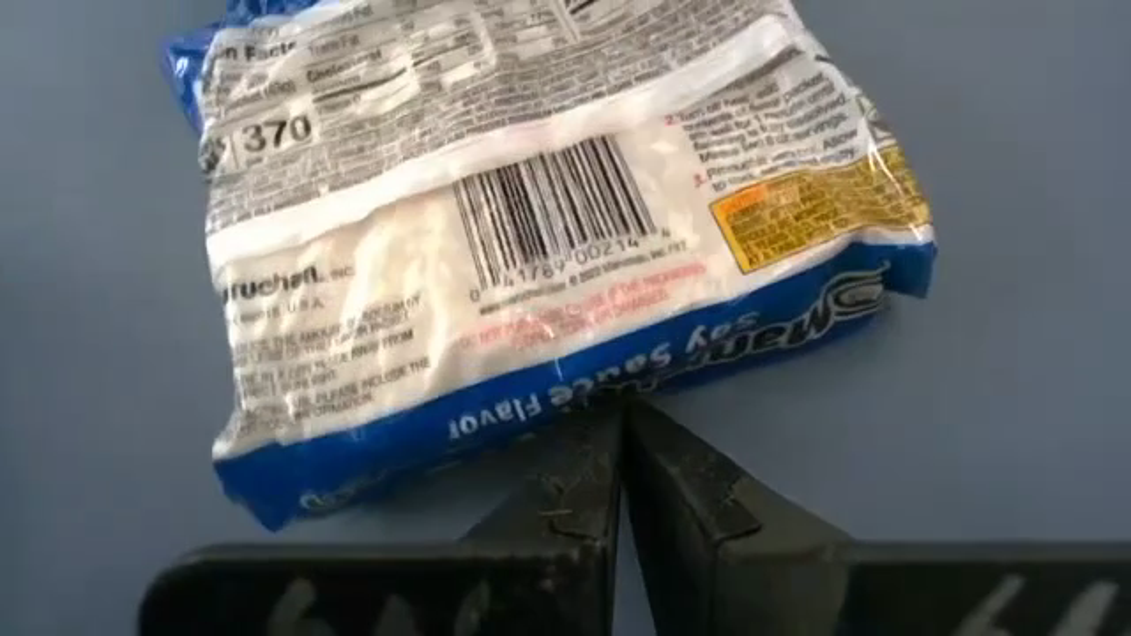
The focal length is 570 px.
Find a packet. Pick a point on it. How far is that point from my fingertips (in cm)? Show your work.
Where the fingertips would meet: at (623, 423), depth: about 11.0 cm
Packet: at (548, 264), depth: about 8.8 cm
Forward = object depth - fingertip depth = 8.8 - 11.0 = -2.2 cm
Right of the fingertips: about -1.3 cm
Down from the fingertips: about -2.8 cm
Straight-line distance = sqrt(forward^2 + right^2 + down^2) = sqrt((-2.2)^2 + (-1.3)^2 + (-2.8)^2) = 3.8 cm
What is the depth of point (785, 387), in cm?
10.8
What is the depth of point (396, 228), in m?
0.09
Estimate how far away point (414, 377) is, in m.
0.09
